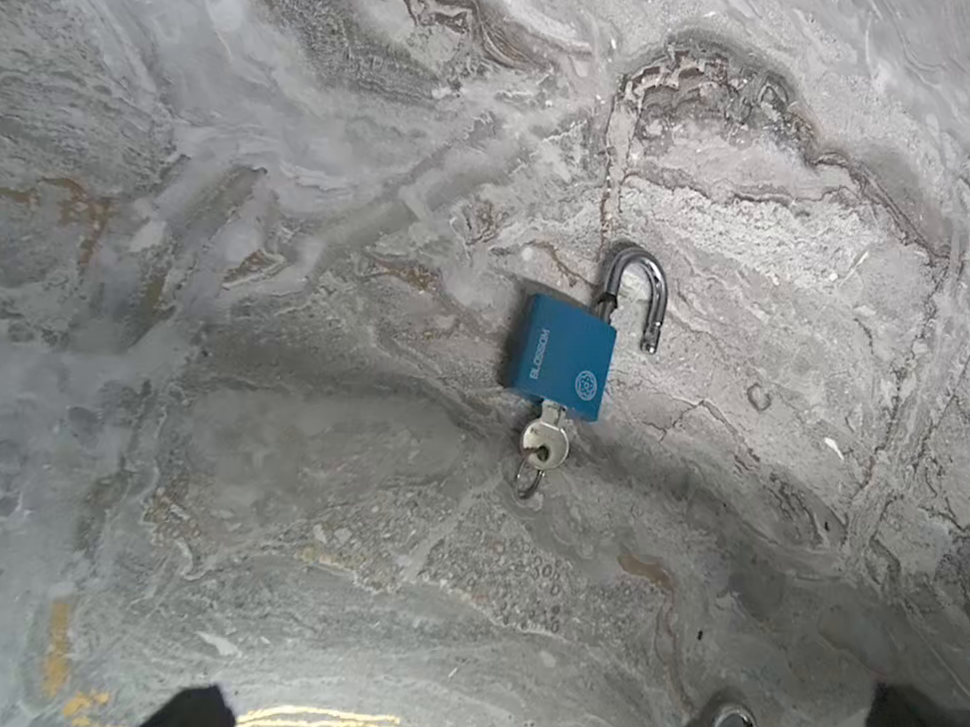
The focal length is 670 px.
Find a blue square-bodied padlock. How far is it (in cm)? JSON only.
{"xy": [563, 359], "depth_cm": 24.2}
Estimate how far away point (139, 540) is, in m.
0.188
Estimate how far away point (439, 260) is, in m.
0.239
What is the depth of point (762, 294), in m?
0.309
